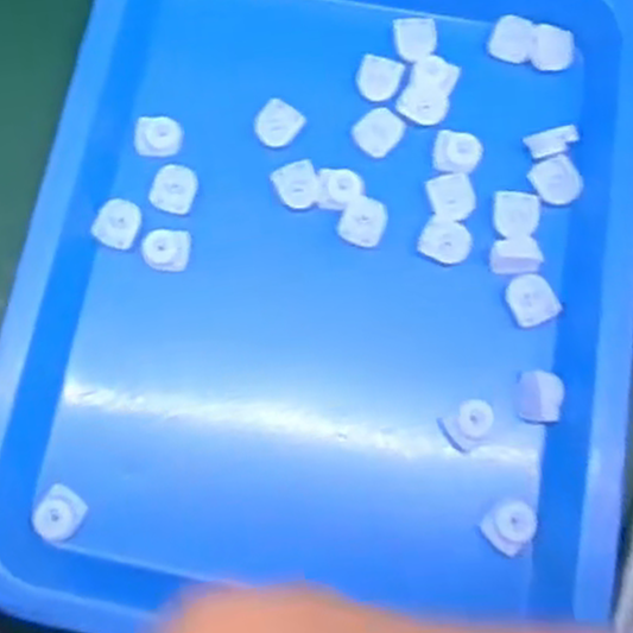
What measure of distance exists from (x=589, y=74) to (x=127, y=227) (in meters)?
0.200

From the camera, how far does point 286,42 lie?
15.13 inches

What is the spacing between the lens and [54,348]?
0.362 metres

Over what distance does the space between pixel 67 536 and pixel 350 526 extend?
0.347ft

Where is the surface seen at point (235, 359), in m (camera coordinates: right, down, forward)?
(-0.032, 0.016, 0.379)

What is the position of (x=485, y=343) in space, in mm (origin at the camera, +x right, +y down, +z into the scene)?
(64, 9, 374)

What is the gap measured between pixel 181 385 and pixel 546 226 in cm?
15.7

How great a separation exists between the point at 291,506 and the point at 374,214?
117mm

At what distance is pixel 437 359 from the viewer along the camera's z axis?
377 mm

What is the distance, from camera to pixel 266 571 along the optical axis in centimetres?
37.1

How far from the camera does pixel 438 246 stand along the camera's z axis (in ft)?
1.232

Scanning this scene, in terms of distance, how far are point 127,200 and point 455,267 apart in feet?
0.437

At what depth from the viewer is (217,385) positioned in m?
0.377

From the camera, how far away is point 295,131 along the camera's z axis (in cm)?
38.2

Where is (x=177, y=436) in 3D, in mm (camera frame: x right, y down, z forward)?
(-54, 45, 373)

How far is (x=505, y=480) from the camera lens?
14.49 inches

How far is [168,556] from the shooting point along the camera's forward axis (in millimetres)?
364

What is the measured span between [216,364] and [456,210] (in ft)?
0.369

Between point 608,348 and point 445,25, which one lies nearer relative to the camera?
point 608,348
